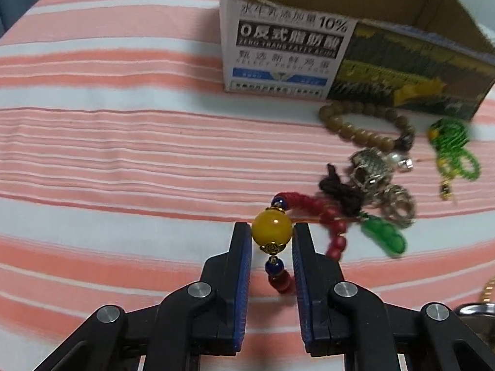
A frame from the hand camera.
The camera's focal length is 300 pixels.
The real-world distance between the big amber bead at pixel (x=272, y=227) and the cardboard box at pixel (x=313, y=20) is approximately 14.7cm.
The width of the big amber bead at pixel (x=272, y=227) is 1.6cm.
